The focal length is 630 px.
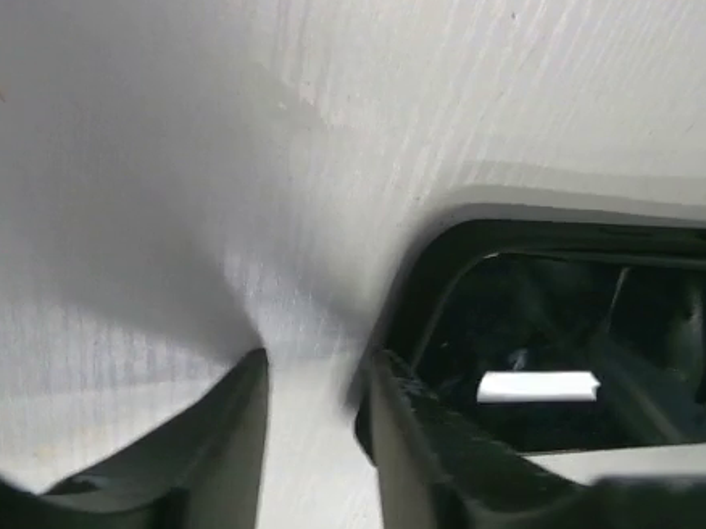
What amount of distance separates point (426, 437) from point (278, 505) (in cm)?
11.3

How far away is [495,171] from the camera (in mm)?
138

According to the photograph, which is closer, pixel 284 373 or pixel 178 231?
pixel 178 231

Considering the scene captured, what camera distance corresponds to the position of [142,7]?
92 millimetres

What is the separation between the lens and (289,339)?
0.145 m

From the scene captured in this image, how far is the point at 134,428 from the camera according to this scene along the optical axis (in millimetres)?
144

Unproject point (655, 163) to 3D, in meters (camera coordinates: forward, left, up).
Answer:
(0.157, -0.073, 0.024)

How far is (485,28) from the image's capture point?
0.116 meters

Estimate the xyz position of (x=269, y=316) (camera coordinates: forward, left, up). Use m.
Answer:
(0.138, 0.018, -0.012)

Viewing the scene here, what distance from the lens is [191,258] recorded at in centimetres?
12.1

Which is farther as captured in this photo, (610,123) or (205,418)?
(610,123)

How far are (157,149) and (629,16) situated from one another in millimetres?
94

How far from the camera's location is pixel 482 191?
0.460 feet

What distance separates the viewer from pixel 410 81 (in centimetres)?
11.7

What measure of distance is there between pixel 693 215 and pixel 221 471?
0.503 feet

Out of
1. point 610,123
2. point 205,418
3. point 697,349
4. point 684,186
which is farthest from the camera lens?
point 697,349

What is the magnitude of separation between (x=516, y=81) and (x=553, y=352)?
0.073m

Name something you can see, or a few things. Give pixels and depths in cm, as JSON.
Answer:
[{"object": "case", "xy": [450, 255], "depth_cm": 14.1}]
